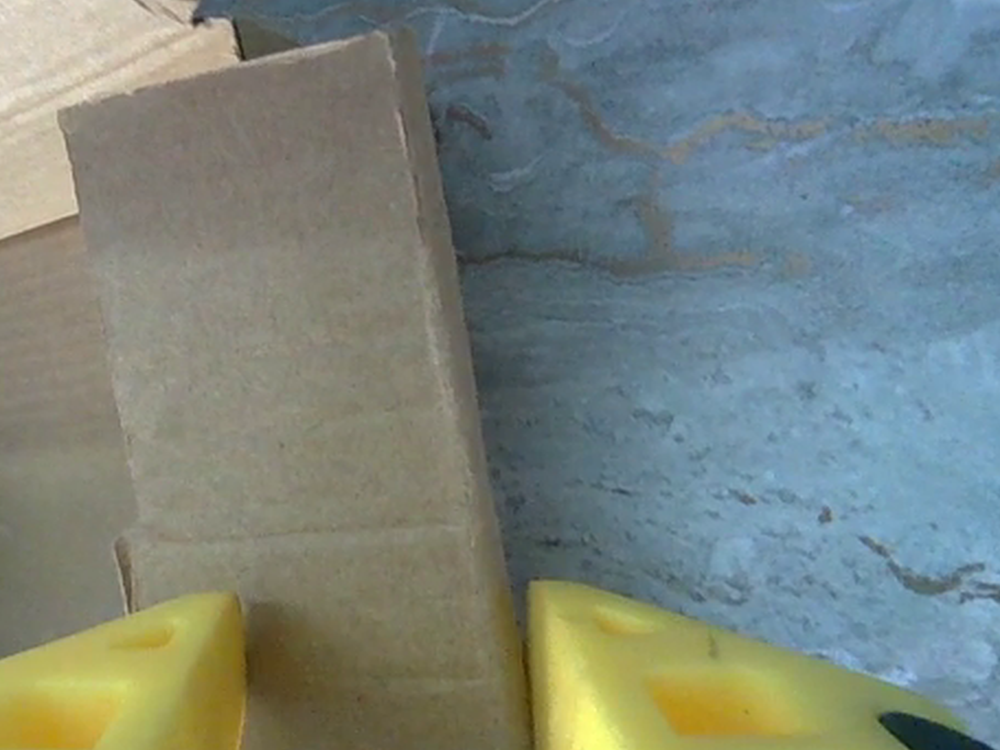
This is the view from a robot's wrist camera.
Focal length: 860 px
(1) Which side edge of the frame is the box at (69, 424) farthest from: left or right?
A. left
B. right
Solution: B. right
(2) Measuring sideways from the box at (69, 424), which edge of the frame, right or left, could a ruler reach in the shortest distance?
A. right
B. left
Solution: B. left
